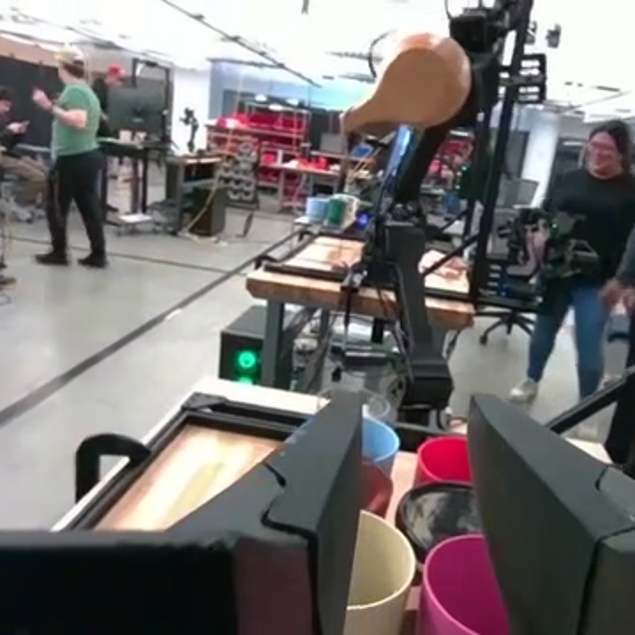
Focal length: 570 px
[request] the blue cup at (378,434) less than 0.8 m from the end effector fingertips
(Y/N)
[reply] Y
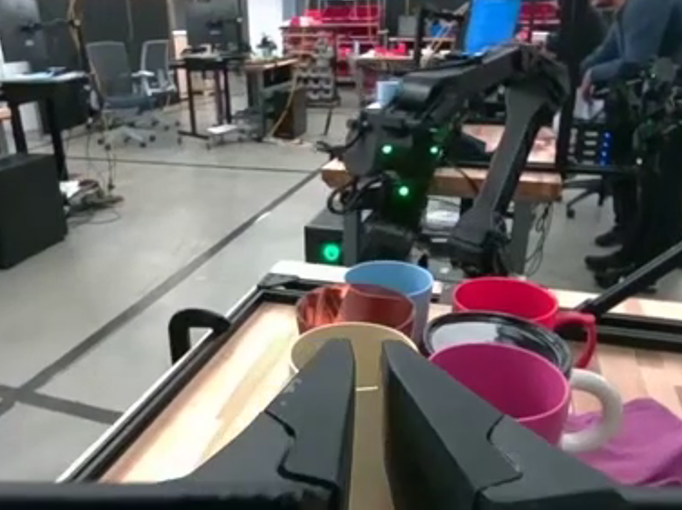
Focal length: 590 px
[request] the red mug at (503,290) less than 0.3 m from the end effector fingertips
(Y/N)
[reply] N
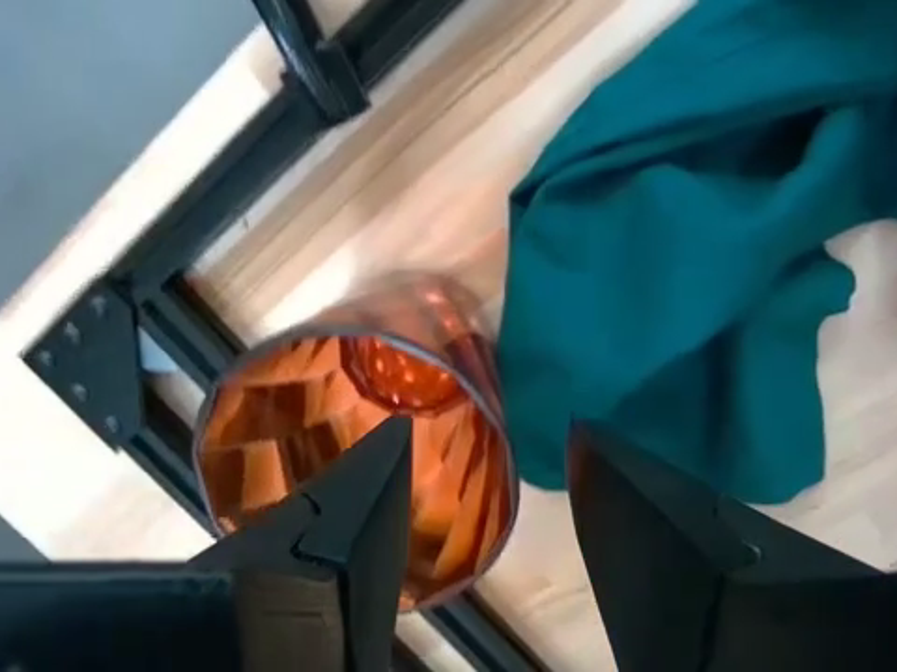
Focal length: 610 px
[request] the green cloth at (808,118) less than 0.08 m from the end effector fingertips
(Y/N)
[reply] N
